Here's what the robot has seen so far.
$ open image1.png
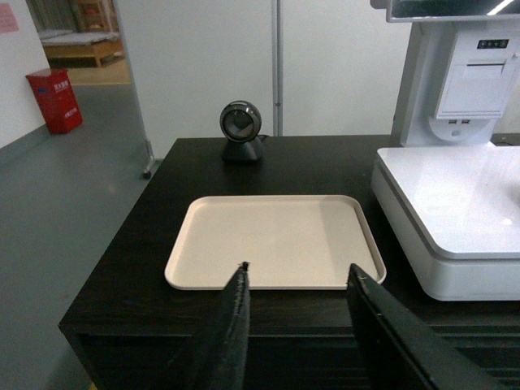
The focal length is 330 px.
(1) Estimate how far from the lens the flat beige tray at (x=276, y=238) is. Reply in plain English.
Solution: Seen from the camera, the flat beige tray at (x=276, y=238) lies at a depth of 520 mm.
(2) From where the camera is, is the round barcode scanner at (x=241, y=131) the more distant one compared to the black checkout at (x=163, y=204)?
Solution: yes
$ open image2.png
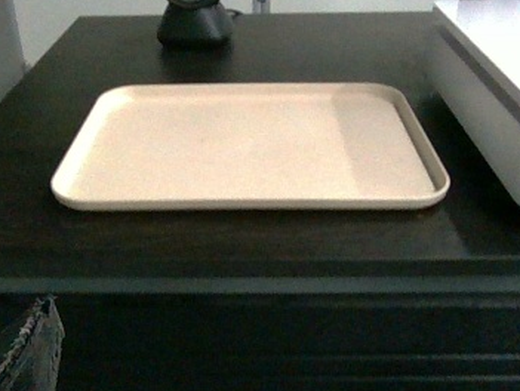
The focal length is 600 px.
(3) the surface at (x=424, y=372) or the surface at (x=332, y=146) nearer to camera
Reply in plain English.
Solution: Weighing the surface at (x=424, y=372) against the surface at (x=332, y=146) for camera distance, the nearer is the surface at (x=424, y=372).
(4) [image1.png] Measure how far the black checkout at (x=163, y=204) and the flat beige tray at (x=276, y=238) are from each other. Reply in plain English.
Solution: Measured in 3D, the distance from the black checkout at (x=163, y=204) to the flat beige tray at (x=276, y=238) is 239 mm.
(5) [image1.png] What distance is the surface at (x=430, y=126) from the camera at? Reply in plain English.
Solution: From where the picture was taken, the surface at (x=430, y=126) is about 629 mm away.
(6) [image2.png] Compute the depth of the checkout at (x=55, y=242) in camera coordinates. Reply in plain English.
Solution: The distance between the lens and the checkout at (x=55, y=242) is 415 mm.
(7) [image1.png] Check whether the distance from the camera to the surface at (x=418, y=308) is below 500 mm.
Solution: yes
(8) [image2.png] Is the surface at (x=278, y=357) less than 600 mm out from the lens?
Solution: yes
